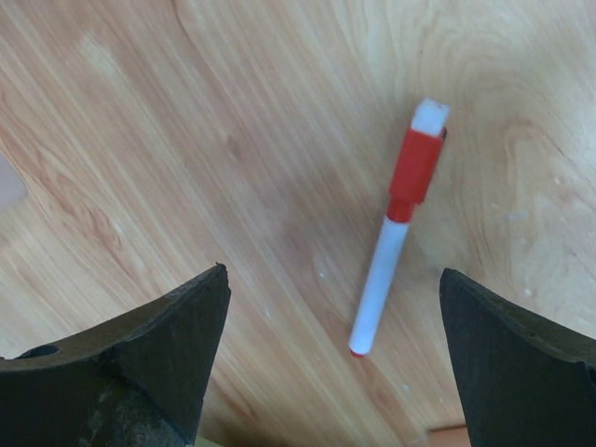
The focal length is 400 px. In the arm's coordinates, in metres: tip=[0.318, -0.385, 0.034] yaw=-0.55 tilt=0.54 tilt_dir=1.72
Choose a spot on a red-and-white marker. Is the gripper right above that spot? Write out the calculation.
Red-and-white marker: pixel (422, 144)
Spot straight below the gripper: (350, 251)
Gap right in the picture ≈ 0.026 m
Gap up in the picture ≈ 0.051 m
Picture right, in the arm's axes = (cos(yaw), sin(yaw)) = (cos(-0.55), sin(-0.55)) = (0.853, -0.523)
Picture up, in the arm's axes = (-sin(yaw), cos(yaw)) = (0.523, 0.853)
Move = gap right * picture right + gap up * picture up = 0.026 * (0.853, -0.523) + 0.051 * (0.523, 0.853) = (0.049, 0.030) m
Target = tip + move = (0.318, -0.385) + (0.049, 0.030) = (0.367, -0.355) m
Length of the move = sqrt(0.049^2 + 0.030^2) = 0.057 m
Lined up (within 0.02 m)? 0.057 >= 0.02, so no
